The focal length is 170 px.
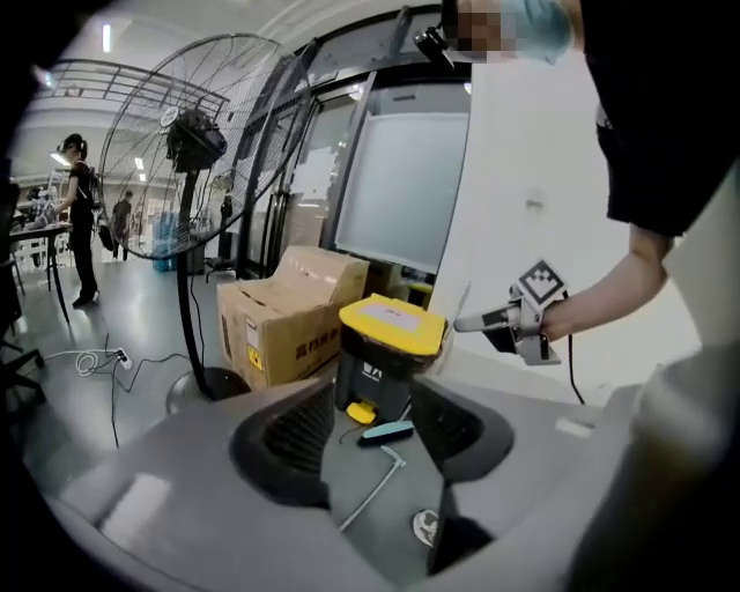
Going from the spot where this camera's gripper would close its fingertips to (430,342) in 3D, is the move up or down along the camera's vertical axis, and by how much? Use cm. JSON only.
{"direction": "down", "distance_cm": 10.5}

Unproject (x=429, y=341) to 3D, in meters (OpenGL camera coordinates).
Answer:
(0.185, -0.155, -0.549)

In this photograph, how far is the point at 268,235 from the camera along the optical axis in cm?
174.4

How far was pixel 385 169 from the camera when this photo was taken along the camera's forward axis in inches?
46.45

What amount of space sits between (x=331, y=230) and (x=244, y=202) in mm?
1656

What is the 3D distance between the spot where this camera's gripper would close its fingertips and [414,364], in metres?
0.48

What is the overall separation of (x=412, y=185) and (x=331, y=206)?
65.3cm

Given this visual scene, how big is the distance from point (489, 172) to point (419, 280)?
1118mm

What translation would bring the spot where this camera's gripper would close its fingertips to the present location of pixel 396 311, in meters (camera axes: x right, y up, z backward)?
(0.082, -0.015, -0.581)

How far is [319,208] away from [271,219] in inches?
27.82

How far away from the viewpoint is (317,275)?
0.91 meters

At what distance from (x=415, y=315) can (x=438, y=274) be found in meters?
0.25

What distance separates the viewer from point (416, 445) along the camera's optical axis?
0.65 metres

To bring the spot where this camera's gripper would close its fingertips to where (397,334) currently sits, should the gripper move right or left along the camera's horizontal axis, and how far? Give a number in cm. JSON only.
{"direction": "right", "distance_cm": 6.8}

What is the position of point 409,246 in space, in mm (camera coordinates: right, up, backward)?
(259, 341, -1202)

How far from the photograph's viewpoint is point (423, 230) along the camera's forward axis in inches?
44.81

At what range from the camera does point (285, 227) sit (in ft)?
5.58

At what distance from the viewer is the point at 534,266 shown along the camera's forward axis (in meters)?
0.21

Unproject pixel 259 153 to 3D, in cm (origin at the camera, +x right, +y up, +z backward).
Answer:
(-154.7, 192.8, -172.4)

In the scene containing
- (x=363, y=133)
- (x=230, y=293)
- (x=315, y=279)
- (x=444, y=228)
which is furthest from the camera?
(x=363, y=133)

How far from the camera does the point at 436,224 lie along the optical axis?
1092mm

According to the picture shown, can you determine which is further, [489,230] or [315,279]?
[315,279]

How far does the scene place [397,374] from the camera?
0.57m

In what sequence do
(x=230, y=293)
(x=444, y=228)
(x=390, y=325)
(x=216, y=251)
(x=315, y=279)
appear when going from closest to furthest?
(x=390, y=325) < (x=230, y=293) < (x=315, y=279) < (x=444, y=228) < (x=216, y=251)

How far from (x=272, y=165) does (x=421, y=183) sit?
6.199 ft

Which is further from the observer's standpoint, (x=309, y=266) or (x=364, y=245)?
(x=364, y=245)

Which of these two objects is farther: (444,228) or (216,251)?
(216,251)
